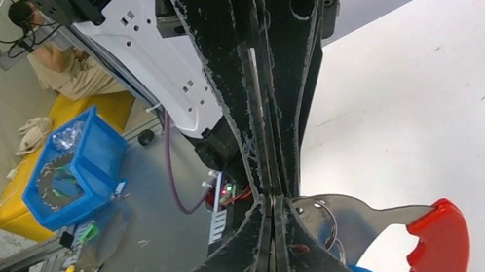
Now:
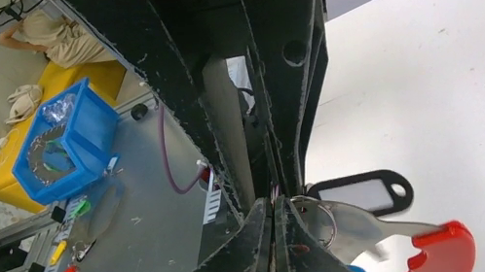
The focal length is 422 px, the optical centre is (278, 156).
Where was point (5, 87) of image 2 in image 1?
[16, 120]
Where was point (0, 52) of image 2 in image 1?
[12, 86]
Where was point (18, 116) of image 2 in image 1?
[28, 147]
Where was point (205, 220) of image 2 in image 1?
[211, 239]
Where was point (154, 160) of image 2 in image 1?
[160, 184]
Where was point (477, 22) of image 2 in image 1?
[471, 40]
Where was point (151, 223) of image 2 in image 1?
[158, 245]
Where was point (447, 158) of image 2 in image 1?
[447, 170]
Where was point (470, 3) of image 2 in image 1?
[464, 22]
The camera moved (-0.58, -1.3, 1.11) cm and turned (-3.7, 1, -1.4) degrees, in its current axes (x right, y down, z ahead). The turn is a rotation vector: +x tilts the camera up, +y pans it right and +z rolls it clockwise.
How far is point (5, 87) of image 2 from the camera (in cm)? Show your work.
Same point in image 1: (16, 120)
Lens distortion: small
Without the rotation = (16, 120) rotated by (3.7, -1, 1.4) degrees = (5, 85)
Shift in y = 85 - 87 = -2 px, too small to triangulate
Estimated depth ≈ 274.2 cm
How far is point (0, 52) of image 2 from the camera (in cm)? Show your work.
Same point in image 1: (12, 86)
Lens distortion: small
Without the rotation = (12, 86) rotated by (3.7, -1, 1.4) degrees = (0, 50)
Shift in y = 50 - 52 = -2 px, too small to triangulate
Estimated depth ≈ 275.4 cm
